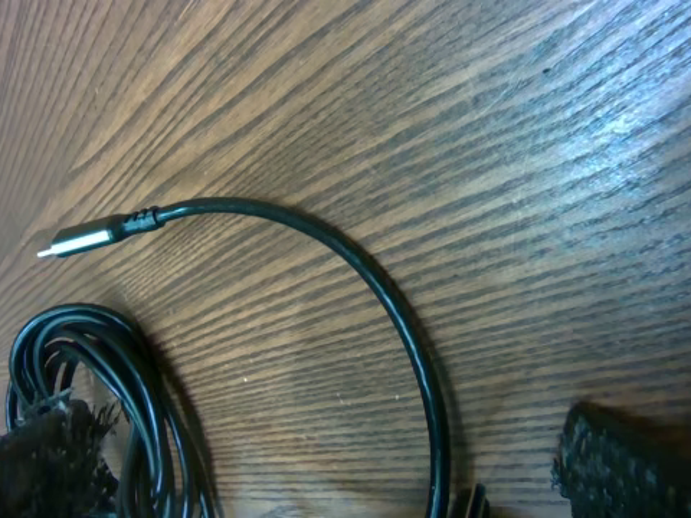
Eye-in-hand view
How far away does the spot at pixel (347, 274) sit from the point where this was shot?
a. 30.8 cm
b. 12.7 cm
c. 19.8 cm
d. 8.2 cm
b
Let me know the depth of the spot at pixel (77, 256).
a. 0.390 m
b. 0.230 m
b
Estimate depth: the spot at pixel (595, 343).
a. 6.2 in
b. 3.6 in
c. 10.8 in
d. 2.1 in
b
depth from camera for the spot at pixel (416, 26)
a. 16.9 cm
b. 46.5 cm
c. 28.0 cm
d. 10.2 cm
d
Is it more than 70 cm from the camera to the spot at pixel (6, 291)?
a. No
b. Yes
a
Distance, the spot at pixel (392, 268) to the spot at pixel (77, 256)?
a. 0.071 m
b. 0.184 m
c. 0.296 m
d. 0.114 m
b
